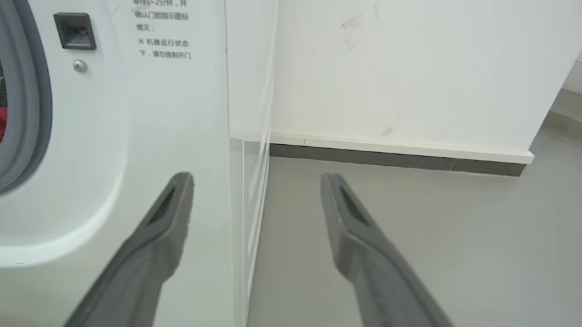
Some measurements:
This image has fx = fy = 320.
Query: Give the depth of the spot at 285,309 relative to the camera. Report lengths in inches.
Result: 22.4 inches
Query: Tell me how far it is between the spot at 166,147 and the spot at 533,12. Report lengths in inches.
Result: 31.6 inches
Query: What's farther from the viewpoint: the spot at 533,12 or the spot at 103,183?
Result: the spot at 533,12
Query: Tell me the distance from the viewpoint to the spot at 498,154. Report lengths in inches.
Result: 34.6 inches
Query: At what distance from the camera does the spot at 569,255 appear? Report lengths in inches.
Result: 28.4 inches
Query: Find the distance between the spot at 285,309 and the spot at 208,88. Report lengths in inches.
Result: 19.1 inches
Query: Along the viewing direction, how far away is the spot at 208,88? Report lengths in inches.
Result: 7.5 inches
